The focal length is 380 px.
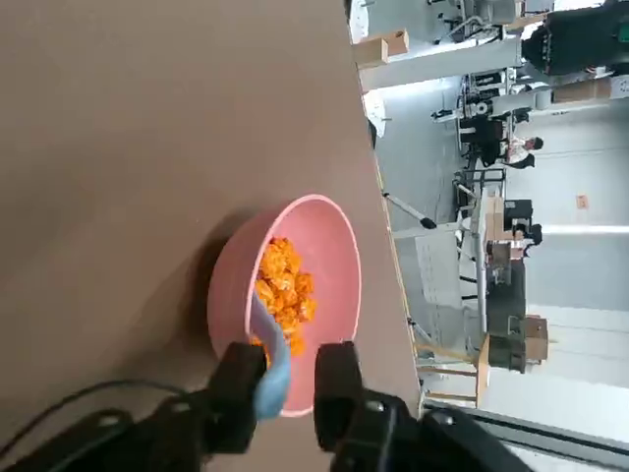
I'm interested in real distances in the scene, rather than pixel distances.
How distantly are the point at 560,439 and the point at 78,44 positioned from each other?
2.696 ft

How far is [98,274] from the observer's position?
0.17 meters

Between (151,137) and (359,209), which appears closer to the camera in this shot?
(151,137)

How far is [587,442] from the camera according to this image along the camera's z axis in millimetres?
635

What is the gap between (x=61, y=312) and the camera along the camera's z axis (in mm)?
159

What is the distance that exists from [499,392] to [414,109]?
9.597 ft

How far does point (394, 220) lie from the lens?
124.24 inches

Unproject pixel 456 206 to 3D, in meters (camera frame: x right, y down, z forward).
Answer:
(2.285, -0.543, 6.244)

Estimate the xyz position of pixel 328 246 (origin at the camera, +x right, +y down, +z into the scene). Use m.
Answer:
(0.008, 0.005, 0.290)

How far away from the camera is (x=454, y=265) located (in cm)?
244.9

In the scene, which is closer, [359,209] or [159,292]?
[159,292]

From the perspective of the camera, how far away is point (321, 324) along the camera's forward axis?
295 millimetres

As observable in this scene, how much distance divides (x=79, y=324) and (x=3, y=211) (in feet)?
0.18

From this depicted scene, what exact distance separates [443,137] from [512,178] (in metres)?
2.33

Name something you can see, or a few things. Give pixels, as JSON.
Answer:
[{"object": "thin blue spoon", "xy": [276, 376]}]

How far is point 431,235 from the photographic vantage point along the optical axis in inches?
93.50

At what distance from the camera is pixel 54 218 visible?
0.510 ft

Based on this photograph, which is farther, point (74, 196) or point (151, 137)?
point (151, 137)
